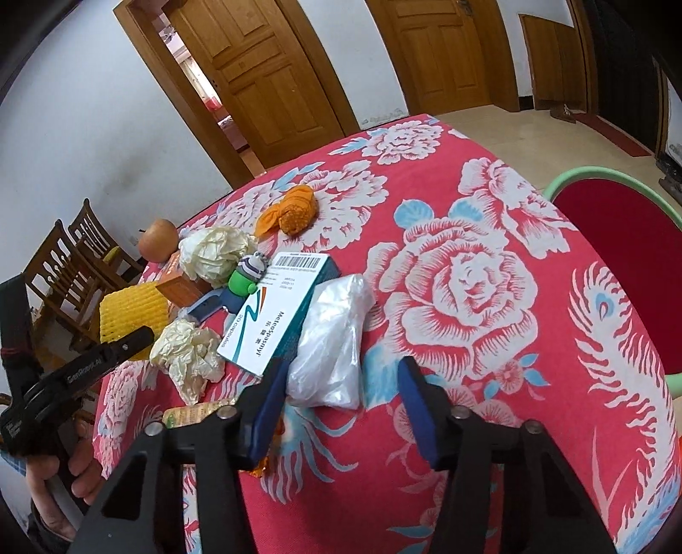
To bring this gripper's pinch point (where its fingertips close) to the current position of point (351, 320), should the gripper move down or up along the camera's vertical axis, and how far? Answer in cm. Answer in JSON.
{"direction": "up", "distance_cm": 2.4}

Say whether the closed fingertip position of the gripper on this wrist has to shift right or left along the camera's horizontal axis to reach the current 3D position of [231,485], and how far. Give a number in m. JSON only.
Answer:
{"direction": "left", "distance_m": 0.028}

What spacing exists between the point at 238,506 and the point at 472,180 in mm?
251

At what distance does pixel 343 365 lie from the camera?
4.76 inches

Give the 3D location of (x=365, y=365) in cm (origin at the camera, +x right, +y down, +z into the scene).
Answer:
(1.2, 3.7, 13.6)

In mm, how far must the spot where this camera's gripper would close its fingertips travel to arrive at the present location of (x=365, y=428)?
33

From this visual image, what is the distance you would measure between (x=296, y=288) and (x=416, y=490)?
13.0cm

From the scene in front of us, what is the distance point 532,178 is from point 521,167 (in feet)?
0.382

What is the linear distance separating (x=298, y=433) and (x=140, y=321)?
18.8cm

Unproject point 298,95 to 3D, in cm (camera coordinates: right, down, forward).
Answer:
(-30.4, -140.9, 142.1)

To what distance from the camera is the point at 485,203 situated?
0.171 m

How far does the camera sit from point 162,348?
0.479ft

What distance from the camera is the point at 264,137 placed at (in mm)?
1753

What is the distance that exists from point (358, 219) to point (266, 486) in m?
0.204

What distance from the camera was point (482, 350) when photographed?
116 millimetres

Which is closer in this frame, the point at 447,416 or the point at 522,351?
the point at 447,416

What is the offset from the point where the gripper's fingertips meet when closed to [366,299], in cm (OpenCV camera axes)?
(1.2, -3.5, 1.1)

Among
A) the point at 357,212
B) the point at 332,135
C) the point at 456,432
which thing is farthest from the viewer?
the point at 332,135

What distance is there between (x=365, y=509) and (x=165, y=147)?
203.2cm

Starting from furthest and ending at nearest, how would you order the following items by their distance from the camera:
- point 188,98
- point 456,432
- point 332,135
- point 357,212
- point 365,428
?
point 332,135 > point 188,98 > point 357,212 > point 365,428 > point 456,432

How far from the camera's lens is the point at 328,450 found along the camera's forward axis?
4.53 inches

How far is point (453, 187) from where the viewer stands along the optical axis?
194 mm

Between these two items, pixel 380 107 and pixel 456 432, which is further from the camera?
pixel 380 107

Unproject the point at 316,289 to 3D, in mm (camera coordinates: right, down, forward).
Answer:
(-14, -4, 147)

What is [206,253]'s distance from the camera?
0.547 feet

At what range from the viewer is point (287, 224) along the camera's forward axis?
21.9 centimetres

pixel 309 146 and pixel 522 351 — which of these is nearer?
pixel 522 351
